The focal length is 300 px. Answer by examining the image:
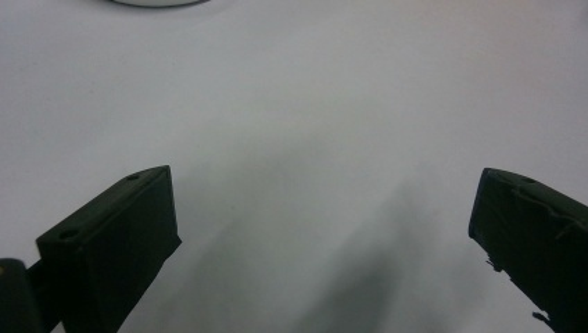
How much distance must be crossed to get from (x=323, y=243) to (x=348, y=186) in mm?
29

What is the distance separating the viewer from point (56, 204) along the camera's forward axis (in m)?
0.115

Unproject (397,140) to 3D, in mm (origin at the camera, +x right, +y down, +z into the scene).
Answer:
(52, -13, 152)

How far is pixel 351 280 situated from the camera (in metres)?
0.116

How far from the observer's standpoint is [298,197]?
13.0 cm

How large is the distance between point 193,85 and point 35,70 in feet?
0.245

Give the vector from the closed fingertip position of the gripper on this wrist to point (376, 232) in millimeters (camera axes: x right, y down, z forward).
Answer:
(25, 20, 13)

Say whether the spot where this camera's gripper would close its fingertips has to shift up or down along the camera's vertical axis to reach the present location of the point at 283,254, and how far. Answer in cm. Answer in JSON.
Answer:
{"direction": "down", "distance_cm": 2.7}

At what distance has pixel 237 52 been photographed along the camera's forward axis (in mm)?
167

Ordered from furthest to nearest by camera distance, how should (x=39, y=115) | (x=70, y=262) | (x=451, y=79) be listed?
(x=451, y=79), (x=39, y=115), (x=70, y=262)

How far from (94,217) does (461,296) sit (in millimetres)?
128

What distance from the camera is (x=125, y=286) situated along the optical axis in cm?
6.8

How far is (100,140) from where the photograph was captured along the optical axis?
0.131 metres

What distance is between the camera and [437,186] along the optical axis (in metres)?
0.142

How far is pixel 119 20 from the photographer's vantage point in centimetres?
16.8

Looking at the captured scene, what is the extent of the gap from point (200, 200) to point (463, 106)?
0.493 feet

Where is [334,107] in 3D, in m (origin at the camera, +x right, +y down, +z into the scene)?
(0.021, -0.031, 0.157)

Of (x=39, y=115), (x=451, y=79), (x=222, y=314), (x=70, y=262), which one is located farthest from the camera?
(x=451, y=79)

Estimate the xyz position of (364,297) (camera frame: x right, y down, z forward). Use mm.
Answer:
(26, 49, 113)

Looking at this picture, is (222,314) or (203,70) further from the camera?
(203,70)

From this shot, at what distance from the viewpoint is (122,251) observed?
0.067 meters

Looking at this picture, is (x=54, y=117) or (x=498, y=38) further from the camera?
(x=498, y=38)

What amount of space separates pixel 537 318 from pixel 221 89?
167 millimetres

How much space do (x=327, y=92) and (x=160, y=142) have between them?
88mm

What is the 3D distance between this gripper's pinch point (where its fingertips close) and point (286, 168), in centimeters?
2.7

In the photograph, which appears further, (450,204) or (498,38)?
(498,38)

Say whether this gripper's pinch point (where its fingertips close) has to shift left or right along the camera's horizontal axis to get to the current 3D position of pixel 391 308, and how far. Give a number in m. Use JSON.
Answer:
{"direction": "right", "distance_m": 0.027}
